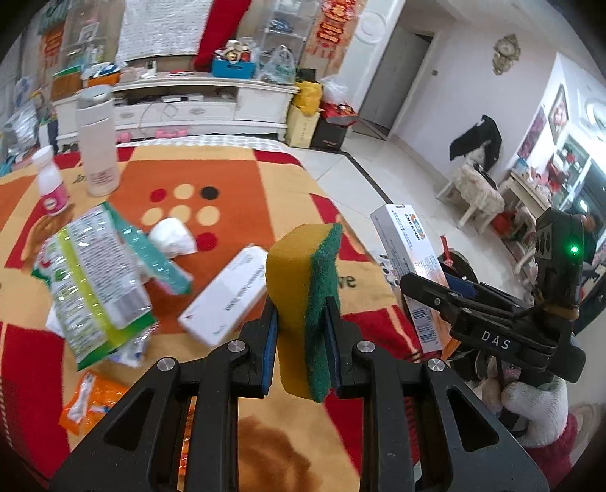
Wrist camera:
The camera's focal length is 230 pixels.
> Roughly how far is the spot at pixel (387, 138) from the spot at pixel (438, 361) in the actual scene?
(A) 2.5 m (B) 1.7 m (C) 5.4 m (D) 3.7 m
(D) 3.7 m
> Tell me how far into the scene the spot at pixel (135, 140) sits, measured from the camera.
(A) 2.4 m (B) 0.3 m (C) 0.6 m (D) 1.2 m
(D) 1.2 m
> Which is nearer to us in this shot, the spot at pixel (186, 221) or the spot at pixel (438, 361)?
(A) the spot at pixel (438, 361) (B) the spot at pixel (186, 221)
(A) the spot at pixel (438, 361)
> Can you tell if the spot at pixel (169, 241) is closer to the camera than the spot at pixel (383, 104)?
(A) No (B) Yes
(B) Yes
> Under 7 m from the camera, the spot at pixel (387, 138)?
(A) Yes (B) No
(A) Yes
